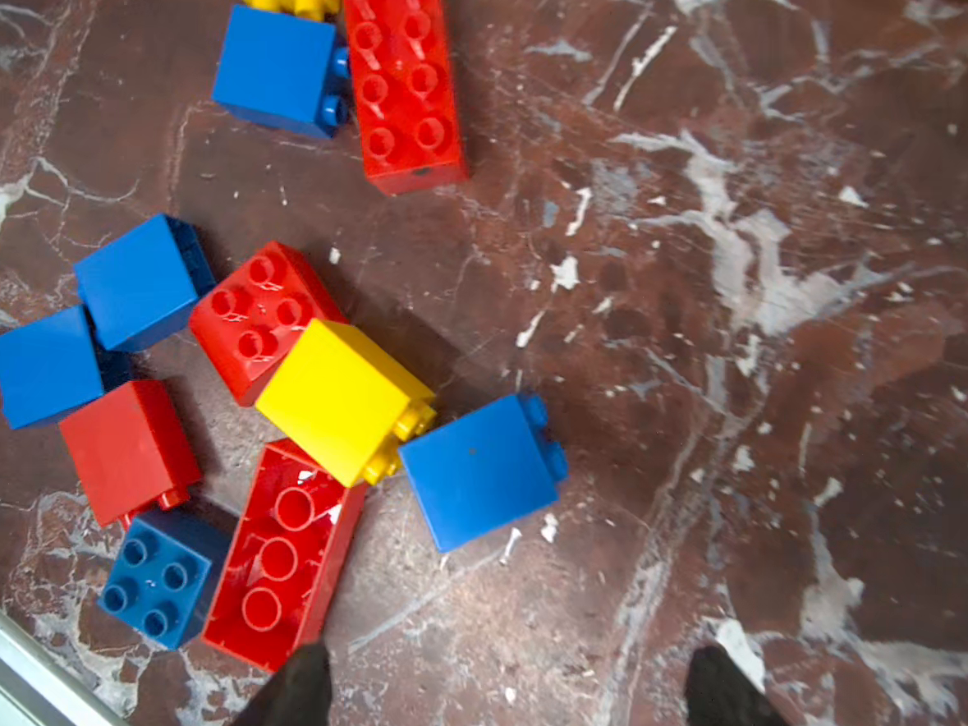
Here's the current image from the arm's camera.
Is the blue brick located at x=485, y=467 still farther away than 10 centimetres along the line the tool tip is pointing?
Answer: no
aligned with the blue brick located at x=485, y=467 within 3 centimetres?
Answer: yes
